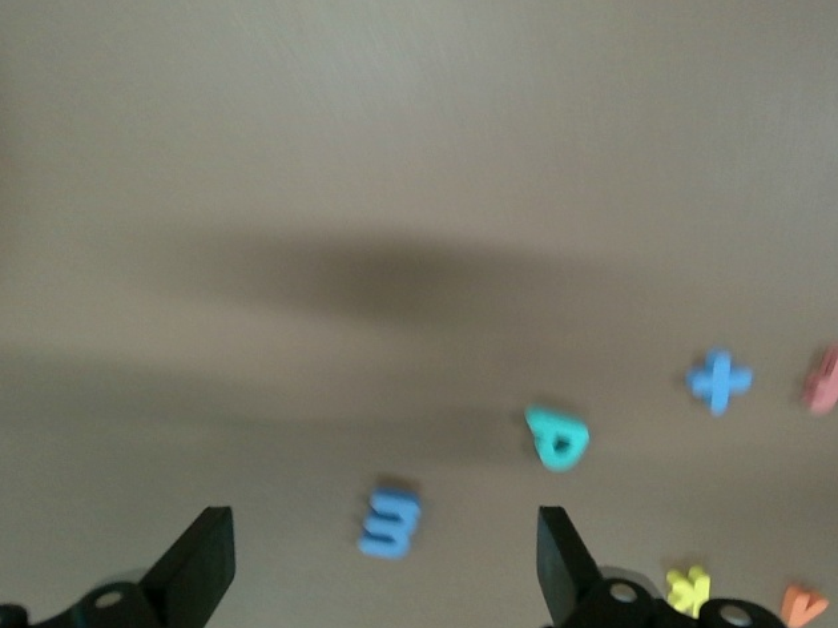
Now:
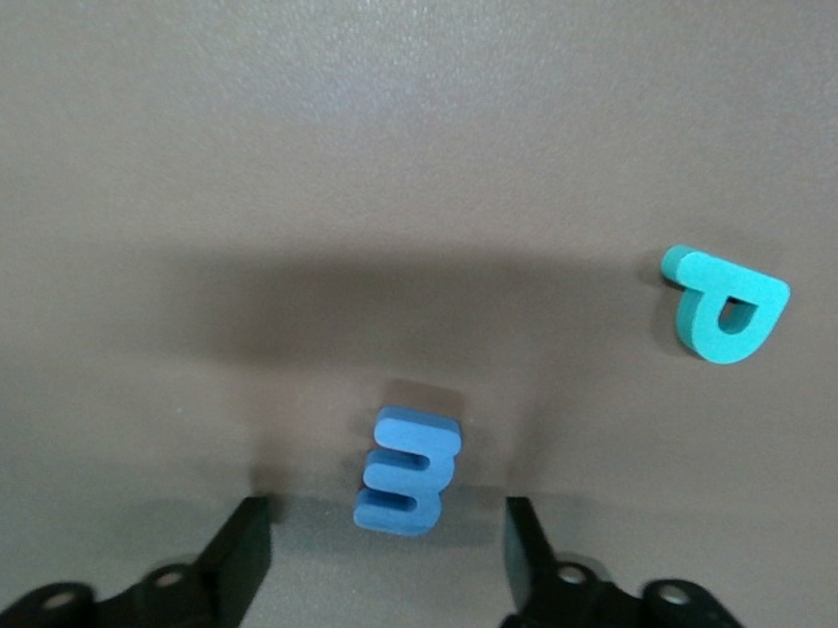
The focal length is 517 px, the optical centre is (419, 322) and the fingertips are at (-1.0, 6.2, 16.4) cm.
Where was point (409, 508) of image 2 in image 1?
[392, 544]
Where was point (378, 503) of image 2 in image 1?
[374, 541]
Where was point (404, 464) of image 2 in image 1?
[388, 520]
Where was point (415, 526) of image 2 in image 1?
[396, 553]
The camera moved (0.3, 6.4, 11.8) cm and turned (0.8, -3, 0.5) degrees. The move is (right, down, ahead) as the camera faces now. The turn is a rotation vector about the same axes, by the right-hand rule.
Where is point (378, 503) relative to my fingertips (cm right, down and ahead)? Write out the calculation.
In image 1: (374, 541)
Lens distortion: small
Without the rotation = (374, 541) rotated by (-0.8, 3, -0.5) degrees = (403, 549)
Parallax in y = 549 - 503 = 46 px
Pixels from centre = 549 - 322 = 227 px
Depth = (focal length * move down - pixels from centre * move ahead) / parallax = (517 * 6.4 - 227 * 11.8) / 46 = (3308.8 - 2678.6) / 46 = 630.2 / 46 = 13.7 cm
Right of the camera = (x - centre x) * depth / focal length = (378 - 419) * 13.7 / 517 = -1.1 cm
Down from the camera = (y - centre y) * depth / focal length = (503 - 322) * 13.7 / 517 = 4.8 cm
From the fingertips = (right, down, depth) - fingertips = (-1.1, 4.8, 13.7) - (-1.0, 6.2, 16.4) = (-0.1, -1.4, -2.7) cm
Is that point where the fingertips would close? maybe
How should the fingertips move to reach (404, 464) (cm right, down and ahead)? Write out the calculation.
In image 1: (388, 520)
Lens distortion: small
Without the rotation = (388, 520) rotated by (-0.8, 3, -0.5) degrees = (417, 528)
Parallax in y = 528 - 464 = 64 px
Pixels from centre = 528 - 322 = 206 px
Depth = (focal length * move down - pixels from centre * move ahead) / parallax = (517 * 6.4 - 206 * 11.8) / 64 = (3308.8 - 2430.8) / 64 = 878 / 64 = 13.7 cm
Right of the camera = (x - centre x) * depth / focal length = (404 - 419) * 13.7 / 517 = -0.4 cm
Down from the camera = (y - centre y) * depth / focal length = (464 - 322) * 13.7 / 517 = 3.8 cm
From the fingertips = (right, down, depth) - fingertips = (-0.4, 3.8, 13.7) - (-1.0, 6.2, 16.4) = (0.6, -2.4, -2.7) cm
Is that point where the fingertips would close? no
